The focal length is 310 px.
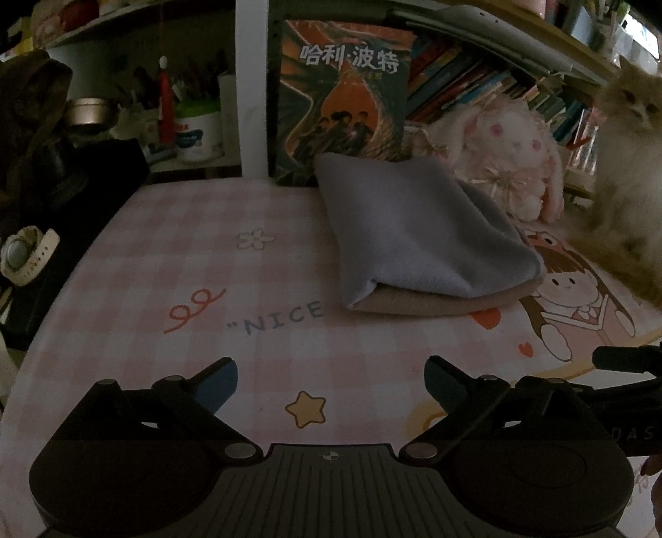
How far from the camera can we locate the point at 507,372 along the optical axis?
8.17 inches

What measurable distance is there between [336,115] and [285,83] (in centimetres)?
7.7

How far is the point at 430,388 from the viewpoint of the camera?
0.416 feet

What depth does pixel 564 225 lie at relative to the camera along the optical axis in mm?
404

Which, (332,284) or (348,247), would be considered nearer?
(348,247)

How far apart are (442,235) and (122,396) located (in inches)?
10.03

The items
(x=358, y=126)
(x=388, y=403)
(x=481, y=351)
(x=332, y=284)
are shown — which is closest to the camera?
(x=388, y=403)

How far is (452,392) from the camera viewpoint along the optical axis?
10.6 cm

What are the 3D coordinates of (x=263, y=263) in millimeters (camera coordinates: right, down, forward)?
(-63, -20, 280)

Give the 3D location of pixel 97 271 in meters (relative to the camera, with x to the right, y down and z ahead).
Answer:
(-0.246, -0.014, 0.255)

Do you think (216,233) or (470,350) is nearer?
(470,350)

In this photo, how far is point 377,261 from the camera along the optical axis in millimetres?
207

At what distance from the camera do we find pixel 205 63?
42.7 centimetres

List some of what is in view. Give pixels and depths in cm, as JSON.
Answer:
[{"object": "folded clothes", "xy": [417, 236], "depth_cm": 24.5}, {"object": "tall book", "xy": [343, 103], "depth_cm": 33.3}, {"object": "checked pink desk mat", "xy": [165, 256], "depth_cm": 27.8}, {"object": "plush rabbit", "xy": [505, 165], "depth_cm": 35.1}]

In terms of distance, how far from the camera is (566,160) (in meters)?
0.441

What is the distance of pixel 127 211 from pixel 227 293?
0.232 meters

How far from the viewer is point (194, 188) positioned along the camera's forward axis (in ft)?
1.268

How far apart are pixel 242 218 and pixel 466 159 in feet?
0.999
